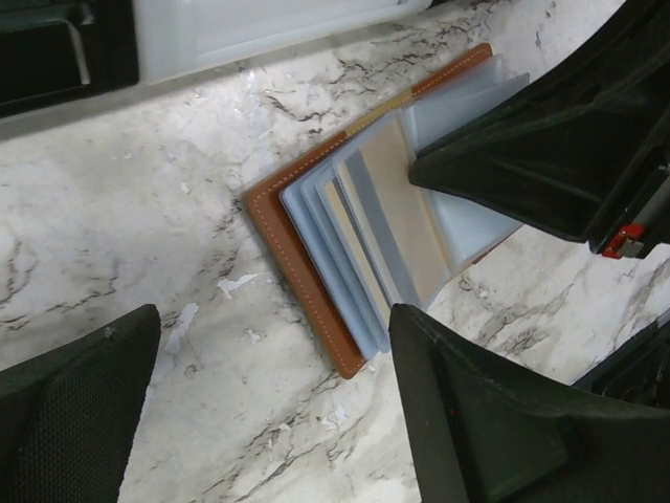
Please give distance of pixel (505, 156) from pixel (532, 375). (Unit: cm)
~13.3 centimeters

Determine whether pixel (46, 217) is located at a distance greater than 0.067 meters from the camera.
yes

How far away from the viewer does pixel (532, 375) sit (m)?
~0.091 meters

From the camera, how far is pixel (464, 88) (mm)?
~243 millimeters

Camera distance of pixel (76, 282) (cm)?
~15.3 centimeters

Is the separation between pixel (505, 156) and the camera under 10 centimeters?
no

